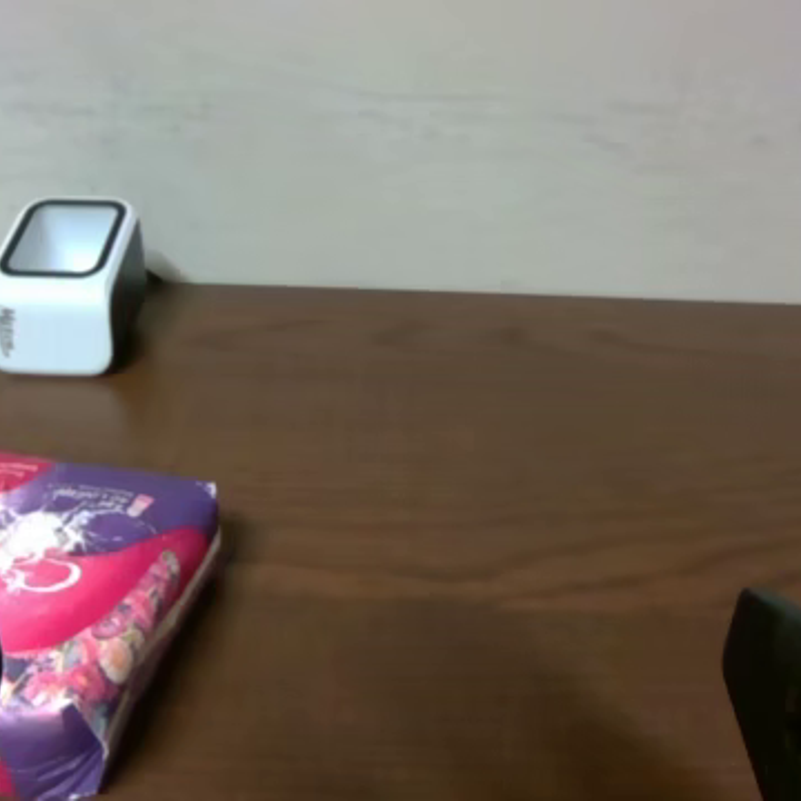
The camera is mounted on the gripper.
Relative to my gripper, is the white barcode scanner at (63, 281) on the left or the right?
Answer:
left
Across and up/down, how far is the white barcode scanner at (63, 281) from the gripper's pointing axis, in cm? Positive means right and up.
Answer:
[-18.4, -5.0]
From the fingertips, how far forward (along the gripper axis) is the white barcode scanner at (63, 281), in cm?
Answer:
36.9
